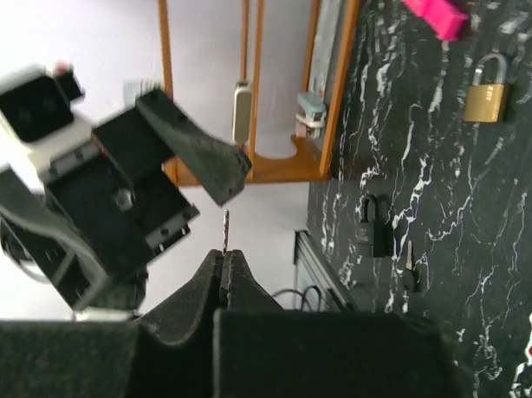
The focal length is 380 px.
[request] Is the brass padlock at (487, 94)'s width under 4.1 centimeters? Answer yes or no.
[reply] yes
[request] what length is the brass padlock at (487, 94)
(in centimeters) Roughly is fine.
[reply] Looks like 6 centimeters.
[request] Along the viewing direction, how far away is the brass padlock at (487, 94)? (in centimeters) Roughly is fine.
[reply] Maybe 31 centimeters.
